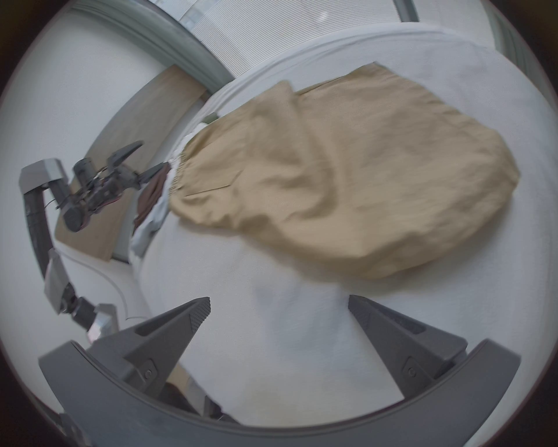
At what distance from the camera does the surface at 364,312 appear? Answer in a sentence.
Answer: From where the picture was taken, the surface at 364,312 is about 6.9 cm away.
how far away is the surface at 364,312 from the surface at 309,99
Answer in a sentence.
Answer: The Euclidean distance from the surface at 309,99 to the surface at 364,312 measures 25.9 cm.
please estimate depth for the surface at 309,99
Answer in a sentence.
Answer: Measured from the camera, the surface at 309,99 is 18.3 cm away.
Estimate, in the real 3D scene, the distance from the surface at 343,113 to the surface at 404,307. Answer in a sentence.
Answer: The surface at 404,307 lies at a distance from the surface at 343,113 of about 19.7 cm.
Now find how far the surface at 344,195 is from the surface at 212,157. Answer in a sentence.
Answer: The distance of the surface at 212,157 from the surface at 344,195 is about 21.4 cm.
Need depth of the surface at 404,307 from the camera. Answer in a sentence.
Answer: Seen from the camera, the surface at 404,307 lies at a depth of 6.6 cm.
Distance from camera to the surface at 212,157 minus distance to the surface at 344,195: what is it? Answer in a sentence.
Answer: The surface at 212,157 sits deeper in the scene than the surface at 344,195, by 10.9 cm.
